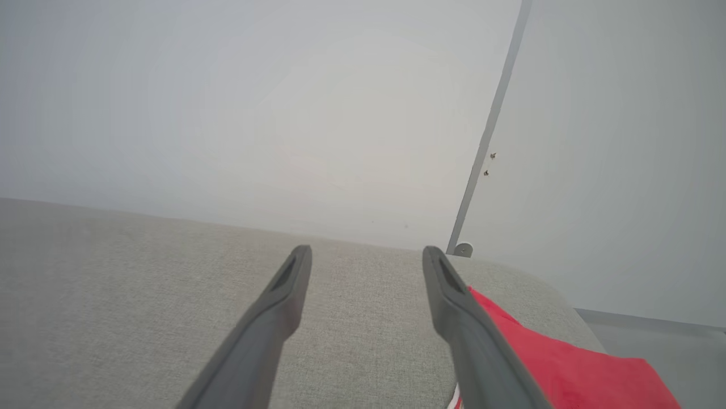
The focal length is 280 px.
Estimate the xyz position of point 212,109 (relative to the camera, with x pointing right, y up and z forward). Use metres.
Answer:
(-0.277, 0.174, 0.515)

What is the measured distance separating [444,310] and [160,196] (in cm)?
69.5

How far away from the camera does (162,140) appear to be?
545mm

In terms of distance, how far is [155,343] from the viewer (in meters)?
0.24

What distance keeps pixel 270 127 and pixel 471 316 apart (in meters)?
0.52

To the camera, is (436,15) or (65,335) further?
(436,15)

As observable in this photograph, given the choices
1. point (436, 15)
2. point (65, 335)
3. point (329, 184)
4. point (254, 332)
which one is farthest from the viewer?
point (329, 184)

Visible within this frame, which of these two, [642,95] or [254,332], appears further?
[642,95]

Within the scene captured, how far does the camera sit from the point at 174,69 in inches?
19.09

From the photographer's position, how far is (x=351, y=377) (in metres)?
0.24

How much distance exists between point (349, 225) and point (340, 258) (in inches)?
8.54

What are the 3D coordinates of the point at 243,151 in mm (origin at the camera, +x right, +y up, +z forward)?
(-232, 102, 548)

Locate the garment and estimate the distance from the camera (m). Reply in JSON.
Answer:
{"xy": [568, 363], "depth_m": 0.248}

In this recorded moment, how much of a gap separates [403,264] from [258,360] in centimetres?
34.5

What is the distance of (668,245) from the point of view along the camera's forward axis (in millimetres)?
637

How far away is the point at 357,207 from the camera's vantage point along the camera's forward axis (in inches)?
23.21

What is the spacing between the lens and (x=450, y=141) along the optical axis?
51.9cm

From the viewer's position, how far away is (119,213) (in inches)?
17.27
